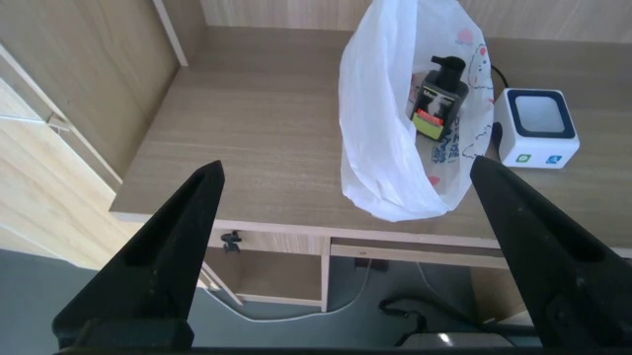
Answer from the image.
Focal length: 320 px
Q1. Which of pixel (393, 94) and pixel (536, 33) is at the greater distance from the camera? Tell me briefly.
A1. Between pixel (393, 94) and pixel (536, 33), the greater distance from the camera belongs to pixel (536, 33).

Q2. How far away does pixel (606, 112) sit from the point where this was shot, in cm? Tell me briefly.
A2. Measured from the camera, pixel (606, 112) is 58.2 centimetres away.

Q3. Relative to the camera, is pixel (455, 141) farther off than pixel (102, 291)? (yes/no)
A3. Yes.

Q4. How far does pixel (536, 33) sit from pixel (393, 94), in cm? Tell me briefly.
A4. The estimated distance from pixel (536, 33) to pixel (393, 94) is 54.5 centimetres.

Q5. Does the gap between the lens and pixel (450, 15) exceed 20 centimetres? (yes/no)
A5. Yes.

